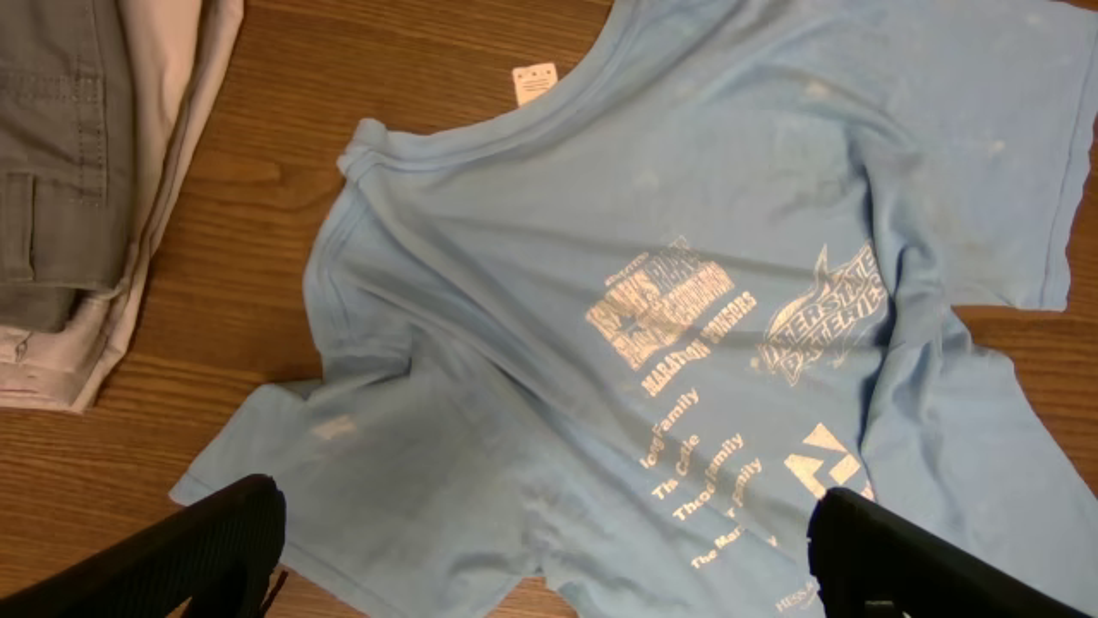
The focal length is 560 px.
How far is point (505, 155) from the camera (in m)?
0.333
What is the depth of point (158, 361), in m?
0.319
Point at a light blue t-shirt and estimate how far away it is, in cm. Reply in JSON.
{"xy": [639, 275], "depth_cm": 34.4}
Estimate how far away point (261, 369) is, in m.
0.325
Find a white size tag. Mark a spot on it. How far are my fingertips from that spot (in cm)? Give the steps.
Where the fingertips would meet: pixel (546, 508), depth ~ 9.5 cm
White size tag: pixel (536, 78), depth ~ 33.4 cm
Ahead = object depth - fingertip depth = 33.4 - 9.5 = 23.9 cm
Right of the fingertips ~ -0.9 cm
Down from the fingertips ~ -17.4 cm
Straight-line distance = sqrt(ahead**2 + right**2 + down**2) = sqrt(23.9**2 + (-0.9)**2 + (-17.4)**2) = 29.6 cm
